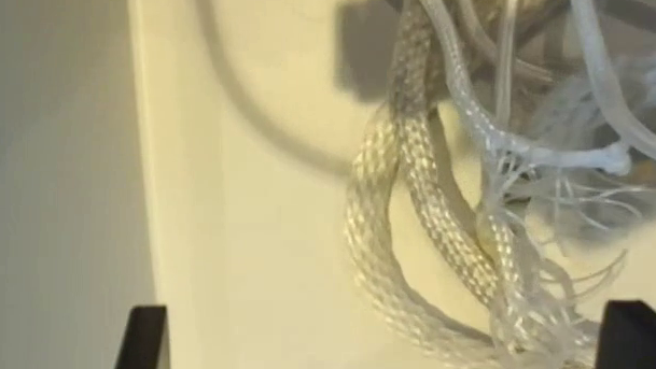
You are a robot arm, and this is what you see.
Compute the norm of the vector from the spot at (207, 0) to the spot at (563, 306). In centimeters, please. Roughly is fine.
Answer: 18 cm
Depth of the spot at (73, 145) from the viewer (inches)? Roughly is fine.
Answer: 12 in
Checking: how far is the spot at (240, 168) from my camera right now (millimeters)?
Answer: 345 mm
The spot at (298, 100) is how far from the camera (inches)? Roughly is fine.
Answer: 13 in
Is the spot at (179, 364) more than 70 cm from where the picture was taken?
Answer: no
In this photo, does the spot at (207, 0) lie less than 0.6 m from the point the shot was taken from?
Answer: yes
